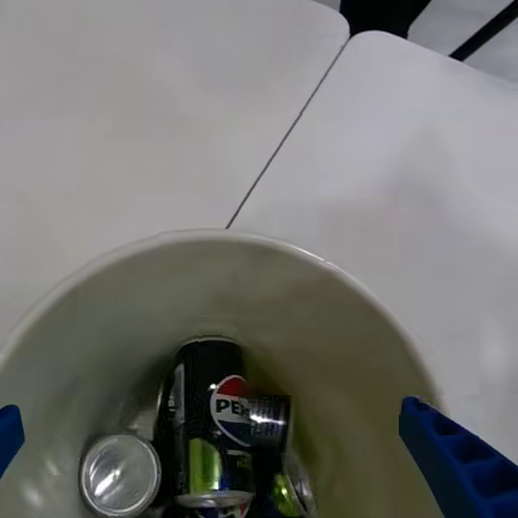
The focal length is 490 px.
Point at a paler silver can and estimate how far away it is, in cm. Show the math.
Pixel: (121, 472)
Endpoints: (79, 477), (161, 477)
Size in pixels = 161 − 79 = 82 px
Actual size ≈ 4.9 cm
Distance = focal length × actual size ÷ size in pixels = 490 × 4.9 ÷ 82 = 29.3 cm
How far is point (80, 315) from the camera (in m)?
0.24
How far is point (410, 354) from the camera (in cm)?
21.4
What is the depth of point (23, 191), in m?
0.51
